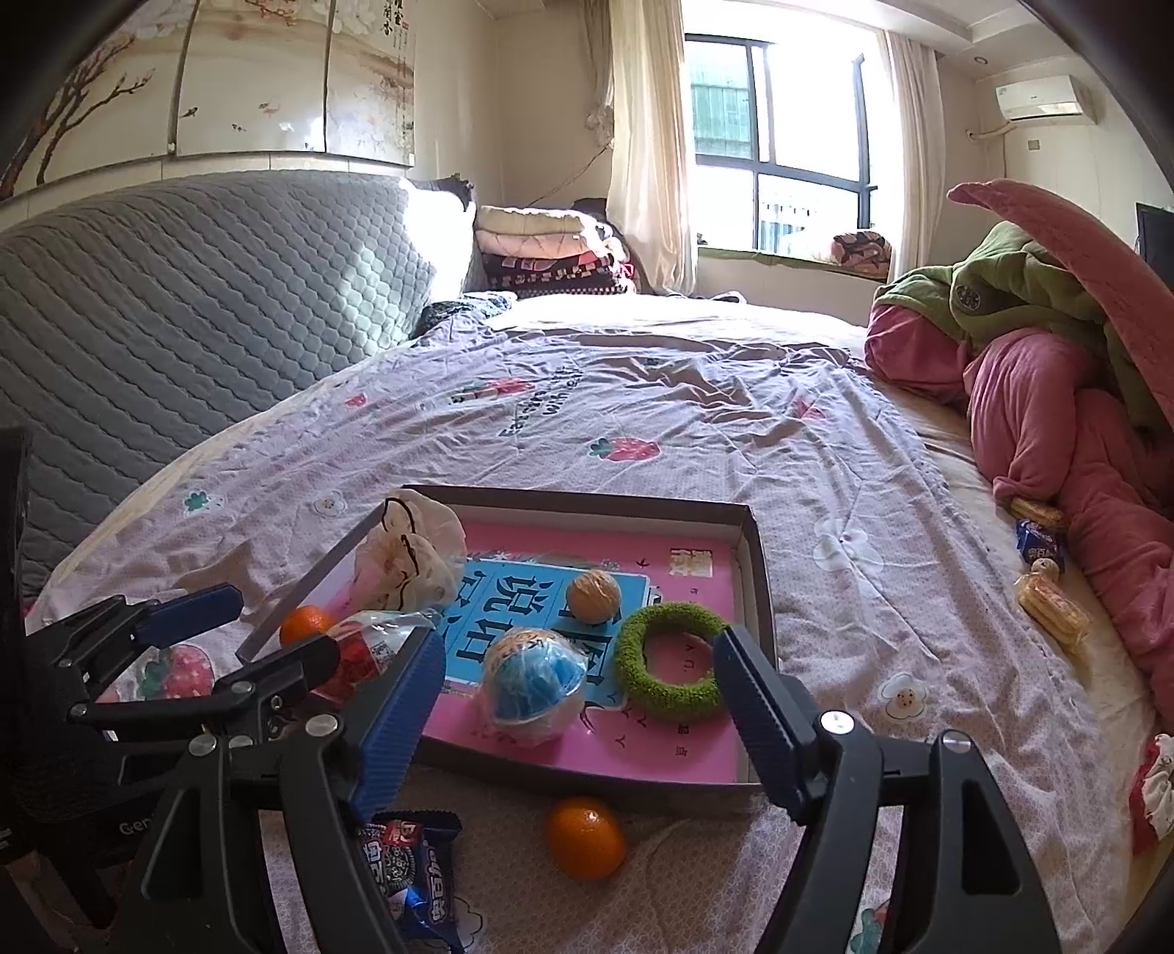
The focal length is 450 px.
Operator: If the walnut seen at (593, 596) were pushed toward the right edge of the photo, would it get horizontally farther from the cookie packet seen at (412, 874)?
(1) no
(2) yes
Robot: (2) yes
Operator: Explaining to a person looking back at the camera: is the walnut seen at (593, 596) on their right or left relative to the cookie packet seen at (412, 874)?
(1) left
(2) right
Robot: (1) left
